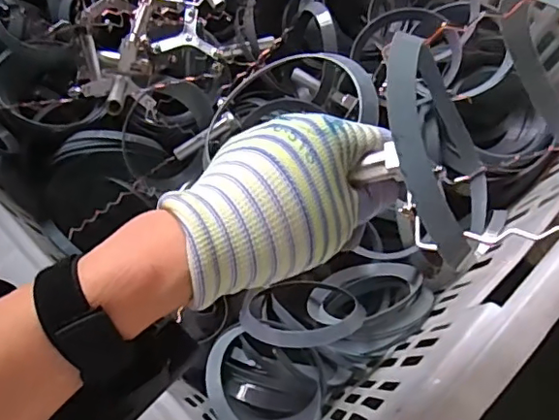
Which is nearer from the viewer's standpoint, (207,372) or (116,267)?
(116,267)

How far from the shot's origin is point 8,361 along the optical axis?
23.1 cm

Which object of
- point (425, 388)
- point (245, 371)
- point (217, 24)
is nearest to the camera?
point (425, 388)

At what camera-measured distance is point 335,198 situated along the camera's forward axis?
0.270 metres

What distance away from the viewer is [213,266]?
24.7 centimetres

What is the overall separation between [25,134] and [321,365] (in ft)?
1.206

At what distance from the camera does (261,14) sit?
0.662 m

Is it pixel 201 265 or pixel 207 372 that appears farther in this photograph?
pixel 207 372

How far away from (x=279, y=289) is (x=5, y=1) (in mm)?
429

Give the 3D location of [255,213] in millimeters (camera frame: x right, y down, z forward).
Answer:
(-12, 2, 255)

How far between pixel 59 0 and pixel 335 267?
1.393 feet

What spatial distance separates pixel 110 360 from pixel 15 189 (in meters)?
0.370

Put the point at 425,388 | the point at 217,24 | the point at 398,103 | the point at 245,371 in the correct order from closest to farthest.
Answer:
the point at 398,103 < the point at 425,388 < the point at 245,371 < the point at 217,24

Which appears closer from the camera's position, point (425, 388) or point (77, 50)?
point (425, 388)

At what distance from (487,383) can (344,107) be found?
1.082 feet

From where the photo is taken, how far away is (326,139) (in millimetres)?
272

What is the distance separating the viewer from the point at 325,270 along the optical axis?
1.976ft

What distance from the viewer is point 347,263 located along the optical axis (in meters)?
0.612

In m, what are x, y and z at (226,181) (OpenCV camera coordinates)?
(-0.026, -0.014, 0.267)

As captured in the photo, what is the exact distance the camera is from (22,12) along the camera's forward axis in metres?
0.592

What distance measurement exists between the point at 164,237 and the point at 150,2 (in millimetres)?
387

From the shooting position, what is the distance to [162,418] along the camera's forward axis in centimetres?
34.0

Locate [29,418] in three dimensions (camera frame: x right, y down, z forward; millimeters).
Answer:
(-114, 95, 250)
